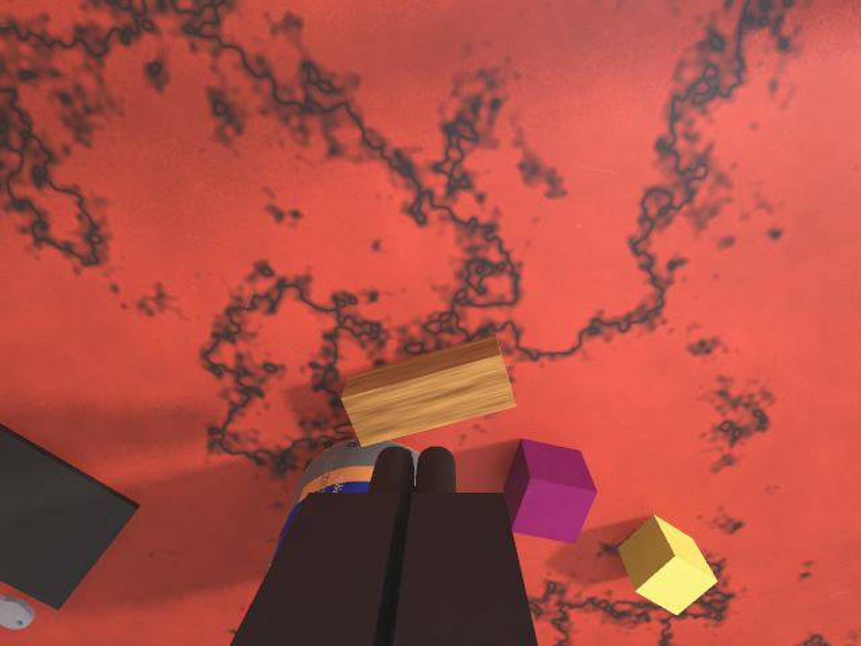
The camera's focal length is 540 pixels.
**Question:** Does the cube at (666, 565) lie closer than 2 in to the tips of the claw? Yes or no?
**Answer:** No.

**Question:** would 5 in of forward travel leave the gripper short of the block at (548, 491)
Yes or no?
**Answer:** No.

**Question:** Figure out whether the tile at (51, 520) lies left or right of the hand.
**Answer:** Left.

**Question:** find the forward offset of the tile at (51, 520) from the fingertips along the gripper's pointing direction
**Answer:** 8.1 cm.

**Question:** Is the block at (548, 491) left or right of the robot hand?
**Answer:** Right.

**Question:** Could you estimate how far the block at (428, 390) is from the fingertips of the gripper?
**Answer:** 5.0 cm.

